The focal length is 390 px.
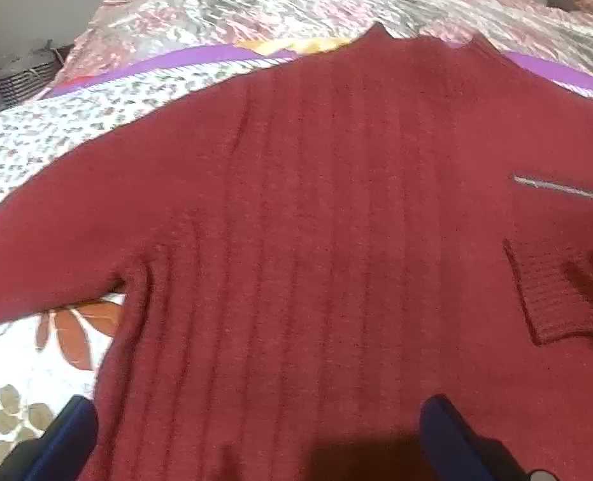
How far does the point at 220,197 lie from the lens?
28.9cm

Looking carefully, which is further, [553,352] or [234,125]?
[234,125]

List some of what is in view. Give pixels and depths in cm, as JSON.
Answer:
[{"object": "dark red ribbed knit sweater", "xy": [321, 257], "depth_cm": 25.9}]

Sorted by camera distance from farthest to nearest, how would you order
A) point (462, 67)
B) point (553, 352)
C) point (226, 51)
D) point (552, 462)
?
point (226, 51) > point (462, 67) > point (553, 352) > point (552, 462)

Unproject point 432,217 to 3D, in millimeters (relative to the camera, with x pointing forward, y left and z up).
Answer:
(262, -94, 17)

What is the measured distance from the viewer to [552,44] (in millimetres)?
798

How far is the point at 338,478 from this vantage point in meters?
0.187

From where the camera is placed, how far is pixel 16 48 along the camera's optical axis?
155.5cm

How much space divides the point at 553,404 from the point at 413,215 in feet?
0.520

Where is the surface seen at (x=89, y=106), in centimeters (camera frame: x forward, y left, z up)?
(37.3, 22.2, 15.6)

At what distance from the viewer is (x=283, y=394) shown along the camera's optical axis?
0.216 meters

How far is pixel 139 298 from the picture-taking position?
25.1 cm

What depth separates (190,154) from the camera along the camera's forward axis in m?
0.308

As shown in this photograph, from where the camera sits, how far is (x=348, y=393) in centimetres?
21.2

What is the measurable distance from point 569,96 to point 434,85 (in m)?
0.137

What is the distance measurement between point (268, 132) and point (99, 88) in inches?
9.51

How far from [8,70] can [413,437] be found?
2.235 meters

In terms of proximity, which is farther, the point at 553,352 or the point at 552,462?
the point at 553,352
